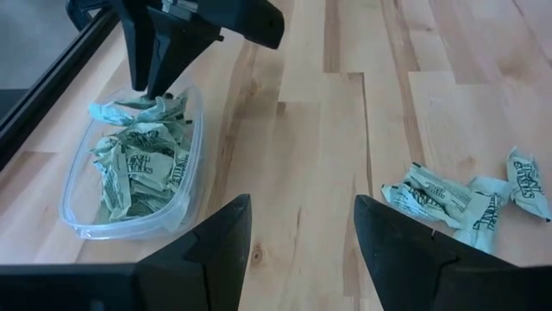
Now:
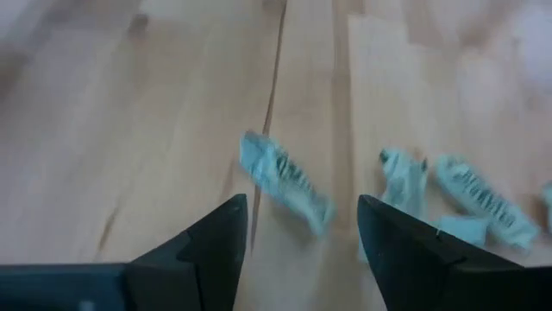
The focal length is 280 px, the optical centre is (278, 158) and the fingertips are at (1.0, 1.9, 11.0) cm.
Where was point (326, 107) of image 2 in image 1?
[403, 140]
